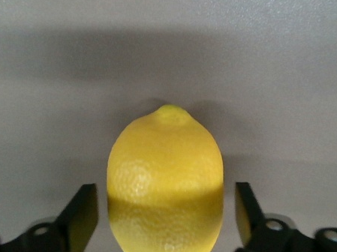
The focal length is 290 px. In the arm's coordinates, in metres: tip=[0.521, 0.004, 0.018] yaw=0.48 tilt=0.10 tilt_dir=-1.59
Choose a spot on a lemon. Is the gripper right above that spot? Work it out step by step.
Lemon: pixel (165, 188)
Going straight down, the gripper lands at: (165, 193)
Gap right in the image ≈ 0.003 m
Gap up in the image ≈ 0.023 m
Image right, in the arm's axes = (cos(yaw), sin(yaw)) = (cos(0.48), sin(0.48)) = (0.887, 0.462)
Image up, in the arm's axes = (-sin(yaw), cos(yaw)) = (-0.462, 0.887)
Move = gap right * image right + gap up * image up = 0.003 * (0.887, 0.462) + 0.023 * (-0.462, 0.887) = (-0.008, 0.022) m
Goal = tip + move = (0.521, 0.004) + (-0.008, 0.022) = (0.513, 0.026) m
Length of the move = sqrt((-0.008)^2 + 0.022^2) = 0.023 m
Lined up (within 0.02 m)? 0.023 >= 0.02, so no
